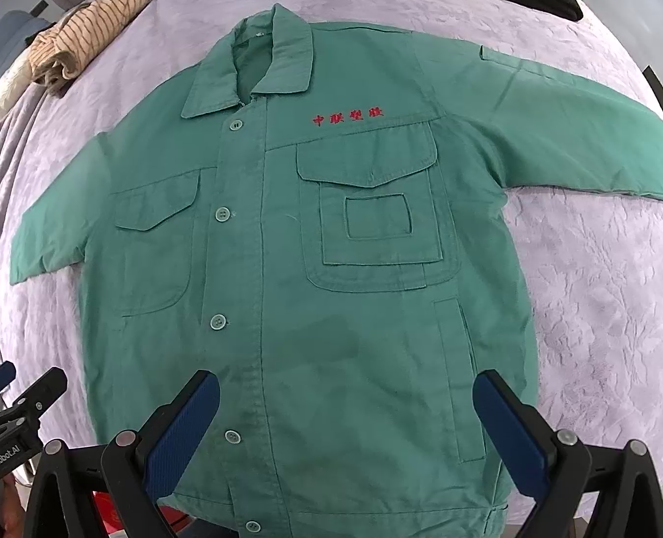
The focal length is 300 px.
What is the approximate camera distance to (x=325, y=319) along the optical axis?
0.226 m

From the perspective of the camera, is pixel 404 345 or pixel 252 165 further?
pixel 252 165

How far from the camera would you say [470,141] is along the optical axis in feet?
0.747

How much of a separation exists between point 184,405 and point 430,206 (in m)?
0.214

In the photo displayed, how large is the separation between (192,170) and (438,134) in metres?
0.255

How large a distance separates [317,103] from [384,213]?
142mm

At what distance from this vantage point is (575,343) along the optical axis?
0.199 metres

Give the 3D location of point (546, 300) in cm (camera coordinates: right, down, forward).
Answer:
(18.7, 2.5, 21.6)

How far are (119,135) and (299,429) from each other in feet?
1.532

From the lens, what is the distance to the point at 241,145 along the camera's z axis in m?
0.288

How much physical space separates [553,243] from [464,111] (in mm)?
147

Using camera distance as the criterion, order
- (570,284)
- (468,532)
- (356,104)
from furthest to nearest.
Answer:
(356,104), (570,284), (468,532)

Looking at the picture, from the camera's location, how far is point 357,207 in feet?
0.799

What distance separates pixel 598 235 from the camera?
213 mm

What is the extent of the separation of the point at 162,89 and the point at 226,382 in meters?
0.415

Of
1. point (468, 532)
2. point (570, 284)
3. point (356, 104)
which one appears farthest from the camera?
point (356, 104)

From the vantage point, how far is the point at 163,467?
63 mm

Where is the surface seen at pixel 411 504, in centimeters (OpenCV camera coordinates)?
(6.0, 18.4, 17.9)

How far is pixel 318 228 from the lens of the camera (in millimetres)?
246

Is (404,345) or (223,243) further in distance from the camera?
(223,243)

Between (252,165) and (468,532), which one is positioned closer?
(468,532)

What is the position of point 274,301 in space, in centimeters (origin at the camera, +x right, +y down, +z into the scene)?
(-4.5, 2.6, 23.7)

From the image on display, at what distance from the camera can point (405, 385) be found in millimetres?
202
